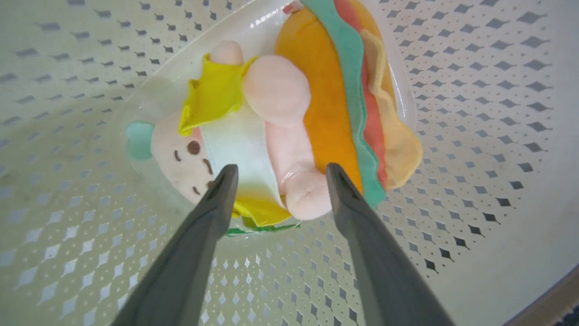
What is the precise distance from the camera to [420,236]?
0.160 m

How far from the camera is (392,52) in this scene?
0.172m

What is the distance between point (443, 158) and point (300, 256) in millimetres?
149

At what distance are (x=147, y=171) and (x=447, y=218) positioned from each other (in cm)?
24.8

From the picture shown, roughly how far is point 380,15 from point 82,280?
0.262m

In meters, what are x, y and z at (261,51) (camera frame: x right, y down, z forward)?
(-0.020, -0.085, 0.177)

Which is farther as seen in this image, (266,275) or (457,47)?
(266,275)

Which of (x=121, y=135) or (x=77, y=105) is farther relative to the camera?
(x=121, y=135)

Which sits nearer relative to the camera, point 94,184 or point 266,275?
point 94,184

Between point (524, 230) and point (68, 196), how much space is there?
276mm

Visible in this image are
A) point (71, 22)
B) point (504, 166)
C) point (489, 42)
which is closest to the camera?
point (71, 22)

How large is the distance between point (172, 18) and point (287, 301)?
0.226 m

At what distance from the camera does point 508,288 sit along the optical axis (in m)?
0.110

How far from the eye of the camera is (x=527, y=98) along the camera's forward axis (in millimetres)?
111

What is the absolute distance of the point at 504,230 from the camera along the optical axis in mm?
127

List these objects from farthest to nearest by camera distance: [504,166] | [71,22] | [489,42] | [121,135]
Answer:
[121,135], [504,166], [489,42], [71,22]

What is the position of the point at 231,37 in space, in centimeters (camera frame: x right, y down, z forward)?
(-4.3, -9.3, 17.1)

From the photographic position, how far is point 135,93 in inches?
6.83

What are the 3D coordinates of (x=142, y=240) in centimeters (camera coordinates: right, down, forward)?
(-11.5, 6.7, 17.5)

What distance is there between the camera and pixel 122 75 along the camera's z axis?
15.2 cm

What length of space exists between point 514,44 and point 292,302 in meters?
0.224

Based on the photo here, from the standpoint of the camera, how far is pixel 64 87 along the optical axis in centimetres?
11.8

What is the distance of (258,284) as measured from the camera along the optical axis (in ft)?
0.661
